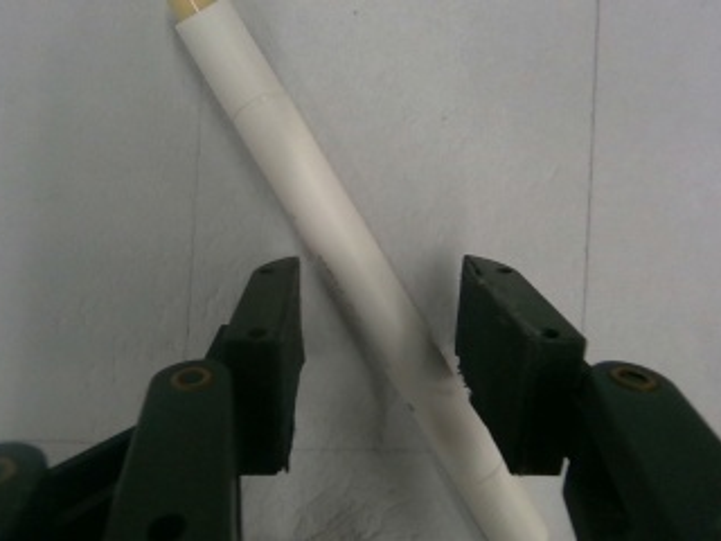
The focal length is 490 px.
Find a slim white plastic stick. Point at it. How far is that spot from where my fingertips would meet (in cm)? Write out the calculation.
Where the fingertips would meet: pixel (375, 307), depth ≈ 11.2 cm
Slim white plastic stick: pixel (244, 82), depth ≈ 9.9 cm
Forward = object depth - fingertip depth = 9.9 - 11.2 = -1.3 cm
Right of the fingertips ≈ -2.8 cm
Down from the fingertips ≈ -4.6 cm
Total distance = √(forward² + right² + down²) = √((-1.3)² + (-2.8)² + (-4.6)²) = 5.5 cm
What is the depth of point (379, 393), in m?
0.112
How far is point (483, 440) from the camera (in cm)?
10.4
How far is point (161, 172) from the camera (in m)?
0.107
